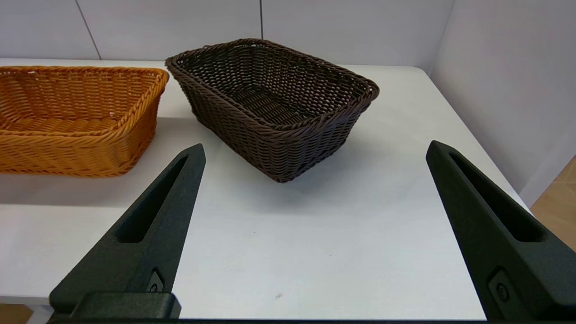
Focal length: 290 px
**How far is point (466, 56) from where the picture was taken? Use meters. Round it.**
It's about 0.55 m away.

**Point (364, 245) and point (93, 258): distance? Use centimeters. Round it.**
My estimate is 26 cm.

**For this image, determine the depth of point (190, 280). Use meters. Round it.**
0.26 m.

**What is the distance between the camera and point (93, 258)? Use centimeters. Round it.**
About 7 cm from the camera.

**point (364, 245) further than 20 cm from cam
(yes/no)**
yes

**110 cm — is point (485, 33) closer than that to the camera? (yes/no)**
yes

